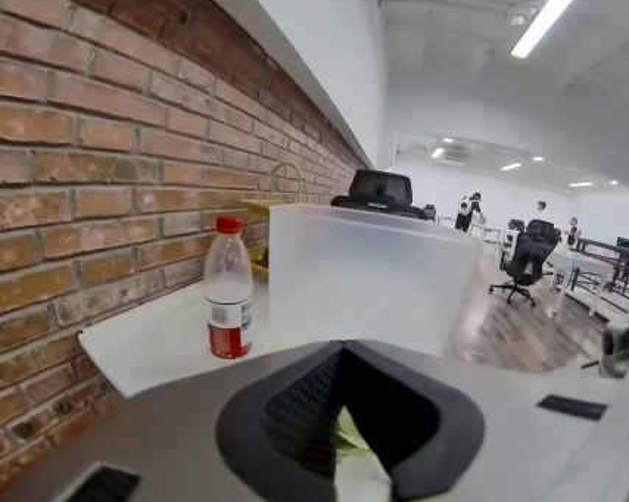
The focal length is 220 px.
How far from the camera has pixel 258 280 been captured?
59.7cm

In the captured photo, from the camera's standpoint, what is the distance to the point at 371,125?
182.4cm

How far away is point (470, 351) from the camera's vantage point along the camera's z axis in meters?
1.39

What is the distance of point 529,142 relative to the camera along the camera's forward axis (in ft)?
6.62

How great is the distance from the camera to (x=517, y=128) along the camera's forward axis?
2033 mm

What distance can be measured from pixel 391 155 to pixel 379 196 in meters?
2.31

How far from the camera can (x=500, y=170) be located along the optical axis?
11.679 feet

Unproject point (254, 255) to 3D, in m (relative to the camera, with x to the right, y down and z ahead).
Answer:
(-0.189, 0.015, 0.686)

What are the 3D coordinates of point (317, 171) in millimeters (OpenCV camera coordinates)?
(14, -455, 1216)

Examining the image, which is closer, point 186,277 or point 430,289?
point 430,289

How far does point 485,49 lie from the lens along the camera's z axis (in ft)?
5.00

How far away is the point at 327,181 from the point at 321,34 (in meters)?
0.91

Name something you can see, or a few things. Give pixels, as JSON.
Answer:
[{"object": "ceiling strip light", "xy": [545, 15]}]

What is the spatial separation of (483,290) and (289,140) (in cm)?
302.8

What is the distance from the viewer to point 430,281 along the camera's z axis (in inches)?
12.04

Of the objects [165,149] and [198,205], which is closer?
[165,149]

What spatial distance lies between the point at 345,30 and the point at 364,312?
3.861 ft

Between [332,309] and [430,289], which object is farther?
[332,309]
